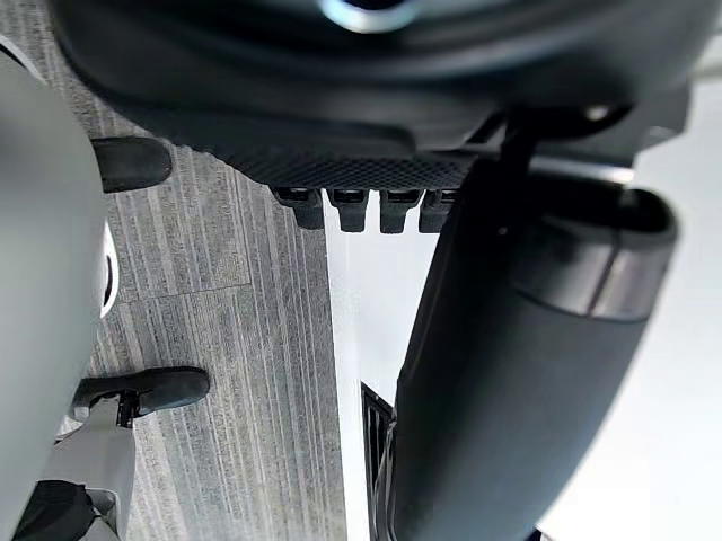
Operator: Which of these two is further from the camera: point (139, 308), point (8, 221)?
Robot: point (139, 308)
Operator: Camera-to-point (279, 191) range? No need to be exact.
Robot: 109 millimetres
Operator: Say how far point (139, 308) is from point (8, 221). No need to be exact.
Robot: 481 millimetres
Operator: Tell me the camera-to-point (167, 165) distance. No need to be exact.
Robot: 479 millimetres
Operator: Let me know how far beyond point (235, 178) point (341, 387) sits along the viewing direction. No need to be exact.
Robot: 169 millimetres
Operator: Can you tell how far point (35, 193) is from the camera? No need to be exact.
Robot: 116 millimetres
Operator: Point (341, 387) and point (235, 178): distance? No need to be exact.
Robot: 447 millimetres
